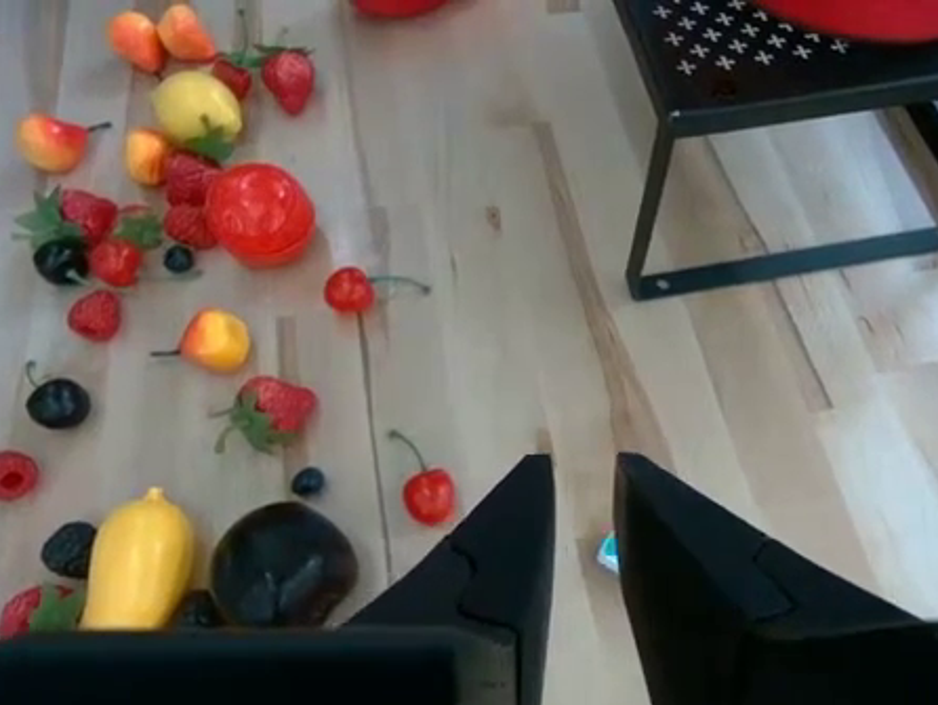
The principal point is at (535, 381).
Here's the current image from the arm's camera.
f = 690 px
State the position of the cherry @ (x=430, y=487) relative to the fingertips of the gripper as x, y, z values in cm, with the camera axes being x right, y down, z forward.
[-5.5, 3.1, 20.0]
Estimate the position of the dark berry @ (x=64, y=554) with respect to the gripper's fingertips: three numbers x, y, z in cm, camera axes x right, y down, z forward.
[-21.2, 5.8, 18.6]
